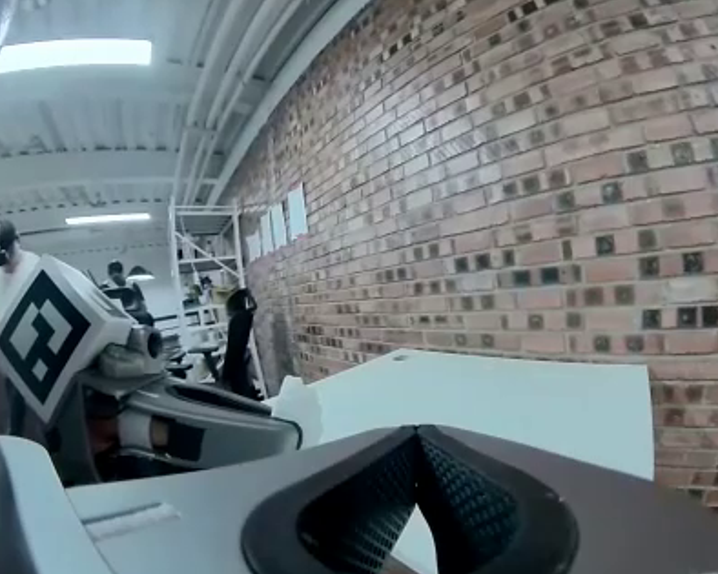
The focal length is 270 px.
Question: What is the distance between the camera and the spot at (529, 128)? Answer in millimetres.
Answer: 573

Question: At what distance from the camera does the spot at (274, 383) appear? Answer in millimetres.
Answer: 2422

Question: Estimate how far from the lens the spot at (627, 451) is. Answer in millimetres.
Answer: 220

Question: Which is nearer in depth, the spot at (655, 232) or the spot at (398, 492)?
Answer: spot at (398, 492)

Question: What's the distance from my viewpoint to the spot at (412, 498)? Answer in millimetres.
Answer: 95

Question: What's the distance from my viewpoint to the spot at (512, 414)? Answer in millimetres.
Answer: 419

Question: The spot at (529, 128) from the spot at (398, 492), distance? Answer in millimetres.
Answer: 816

